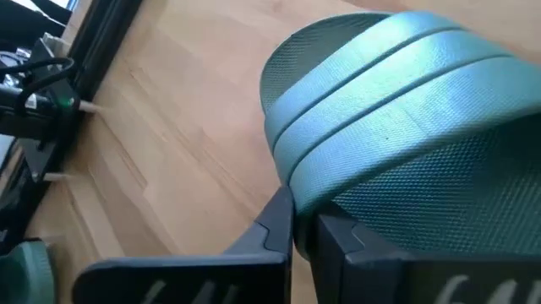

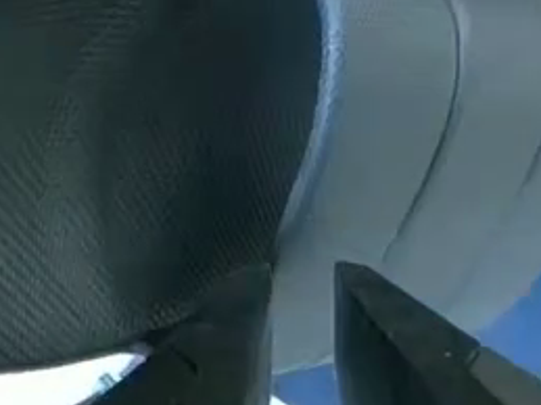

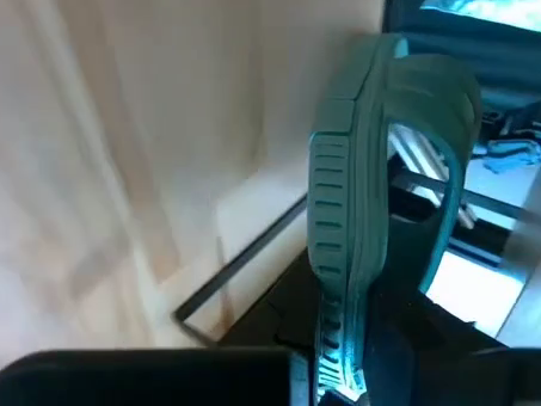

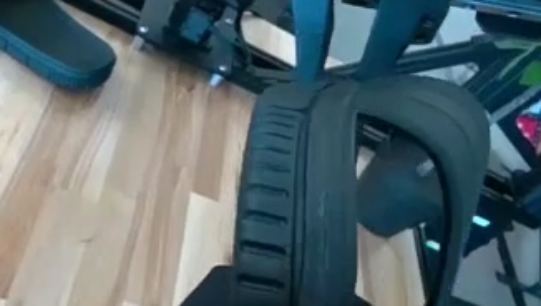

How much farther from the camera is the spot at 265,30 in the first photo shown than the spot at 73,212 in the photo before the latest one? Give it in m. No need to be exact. 0.07 m
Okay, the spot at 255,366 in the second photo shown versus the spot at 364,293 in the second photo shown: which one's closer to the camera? the spot at 255,366 in the second photo shown
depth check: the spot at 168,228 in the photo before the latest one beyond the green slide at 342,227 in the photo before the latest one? yes
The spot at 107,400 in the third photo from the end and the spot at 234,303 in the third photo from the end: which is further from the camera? the spot at 234,303 in the third photo from the end
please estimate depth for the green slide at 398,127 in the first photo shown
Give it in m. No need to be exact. 0.08 m
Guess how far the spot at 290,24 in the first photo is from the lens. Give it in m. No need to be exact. 0.20 m
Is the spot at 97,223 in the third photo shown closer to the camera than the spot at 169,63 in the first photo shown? yes
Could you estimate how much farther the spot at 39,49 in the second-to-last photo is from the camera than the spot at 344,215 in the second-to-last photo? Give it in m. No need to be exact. 0.04 m
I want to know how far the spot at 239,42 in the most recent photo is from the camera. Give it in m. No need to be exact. 0.73 m
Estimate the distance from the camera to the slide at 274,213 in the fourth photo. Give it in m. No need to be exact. 0.08 m
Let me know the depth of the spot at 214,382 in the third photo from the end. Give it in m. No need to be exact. 0.07 m
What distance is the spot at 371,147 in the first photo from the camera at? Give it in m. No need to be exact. 0.08 m
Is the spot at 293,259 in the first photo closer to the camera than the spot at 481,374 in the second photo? no
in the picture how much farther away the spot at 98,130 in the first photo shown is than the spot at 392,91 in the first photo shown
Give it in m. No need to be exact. 0.24 m
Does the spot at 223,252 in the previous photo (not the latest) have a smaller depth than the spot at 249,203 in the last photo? no
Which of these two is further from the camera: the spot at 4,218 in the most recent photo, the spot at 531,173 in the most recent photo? the spot at 531,173 in the most recent photo
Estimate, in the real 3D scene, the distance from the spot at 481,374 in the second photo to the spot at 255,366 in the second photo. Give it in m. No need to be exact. 0.02 m
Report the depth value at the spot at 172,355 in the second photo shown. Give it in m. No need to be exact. 0.07 m
